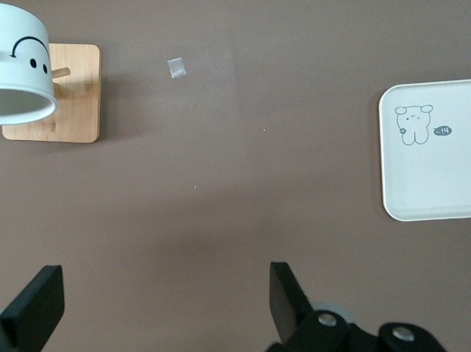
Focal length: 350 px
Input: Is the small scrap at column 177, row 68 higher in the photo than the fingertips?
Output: yes
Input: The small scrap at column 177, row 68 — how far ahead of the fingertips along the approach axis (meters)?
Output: 0.42 meters
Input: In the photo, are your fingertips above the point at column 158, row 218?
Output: no
